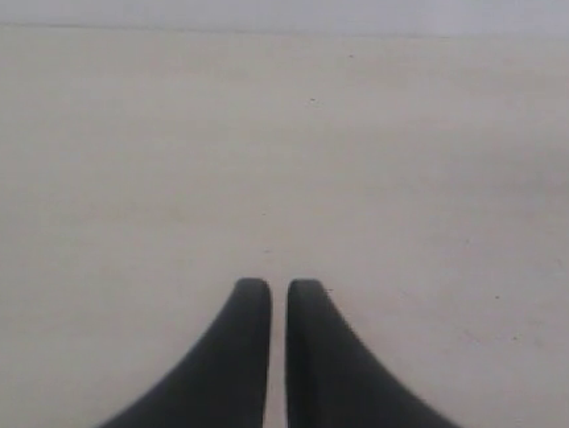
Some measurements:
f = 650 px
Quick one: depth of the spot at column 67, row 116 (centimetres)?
52.5 cm
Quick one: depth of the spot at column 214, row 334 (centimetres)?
9.2 cm
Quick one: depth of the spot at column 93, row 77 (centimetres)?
58.3 cm
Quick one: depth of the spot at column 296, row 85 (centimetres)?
58.0 cm
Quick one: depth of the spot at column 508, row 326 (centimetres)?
35.9 cm
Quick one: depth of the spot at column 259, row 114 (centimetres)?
53.6 cm
